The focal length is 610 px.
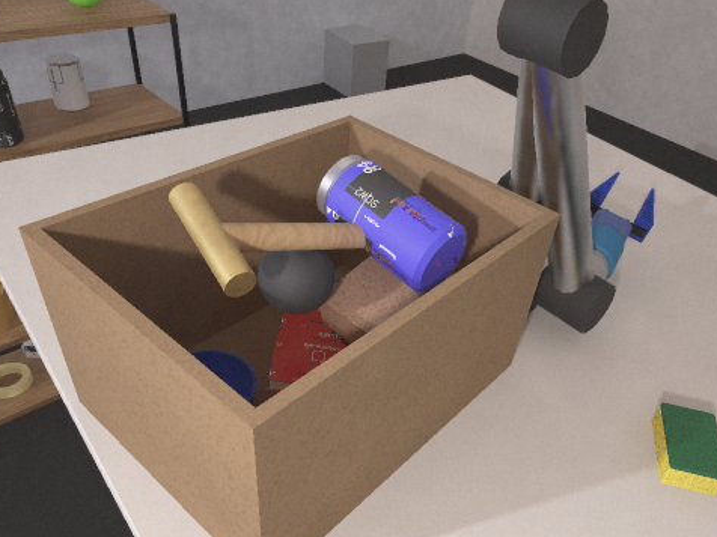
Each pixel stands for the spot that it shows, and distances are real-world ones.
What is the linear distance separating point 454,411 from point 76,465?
1240 mm

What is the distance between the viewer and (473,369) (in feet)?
2.127

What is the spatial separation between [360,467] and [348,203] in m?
0.252

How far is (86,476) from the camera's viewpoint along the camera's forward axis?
4.975ft

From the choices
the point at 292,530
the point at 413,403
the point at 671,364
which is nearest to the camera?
the point at 292,530

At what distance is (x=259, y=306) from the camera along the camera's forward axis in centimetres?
79.8

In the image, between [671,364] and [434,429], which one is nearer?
[434,429]

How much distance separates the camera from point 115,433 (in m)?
0.621

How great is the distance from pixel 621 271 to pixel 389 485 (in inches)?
21.88

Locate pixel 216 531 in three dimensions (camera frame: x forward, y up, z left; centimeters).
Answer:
(52.8, -23.3, 12.5)

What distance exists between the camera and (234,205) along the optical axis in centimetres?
68.7

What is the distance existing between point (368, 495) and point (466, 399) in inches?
6.49

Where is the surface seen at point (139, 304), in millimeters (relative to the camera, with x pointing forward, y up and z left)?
(650, -40, 226)

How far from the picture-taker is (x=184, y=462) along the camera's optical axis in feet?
1.653

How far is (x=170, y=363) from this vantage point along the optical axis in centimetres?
42.7

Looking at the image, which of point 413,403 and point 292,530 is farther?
point 413,403

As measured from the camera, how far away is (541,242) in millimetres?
620
